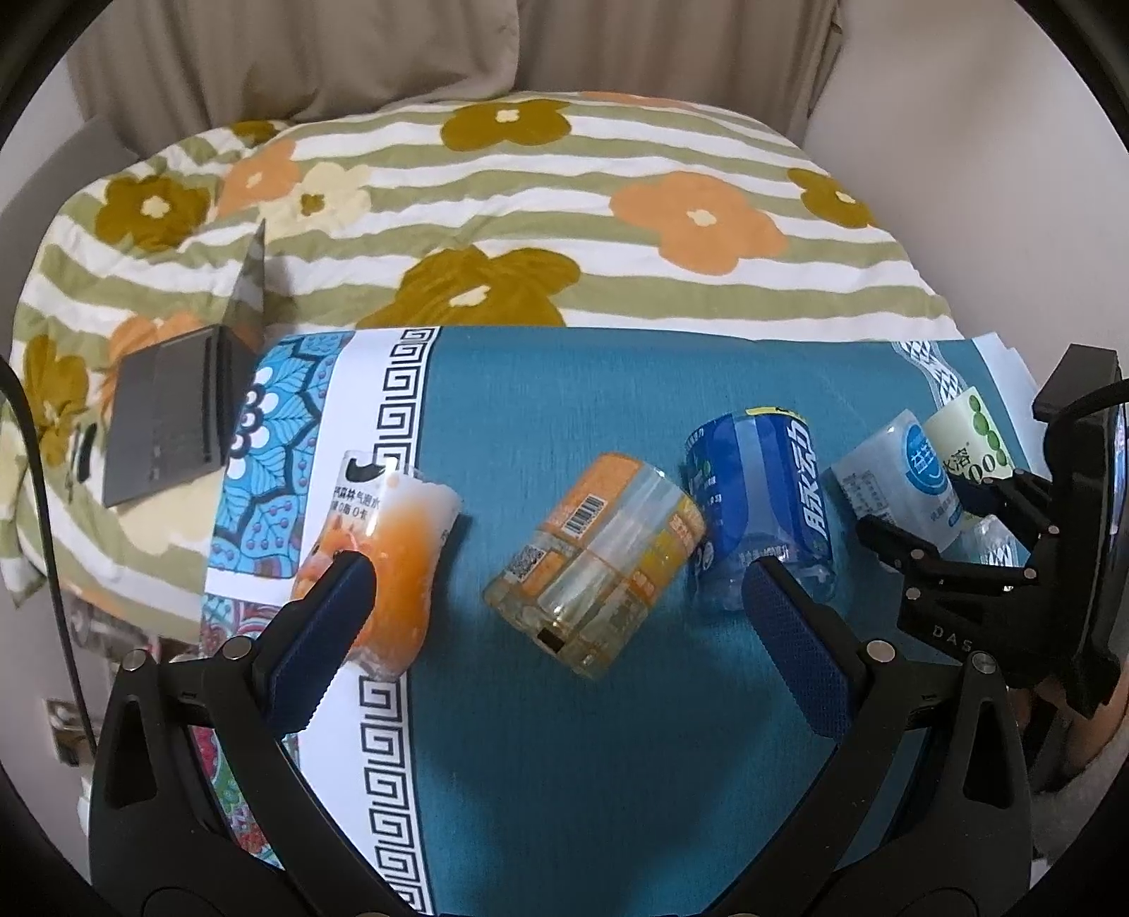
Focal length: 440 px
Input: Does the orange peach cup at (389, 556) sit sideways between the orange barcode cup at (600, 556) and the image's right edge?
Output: no
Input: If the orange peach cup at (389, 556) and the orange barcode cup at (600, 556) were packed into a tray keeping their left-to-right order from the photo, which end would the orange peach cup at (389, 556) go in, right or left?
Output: left
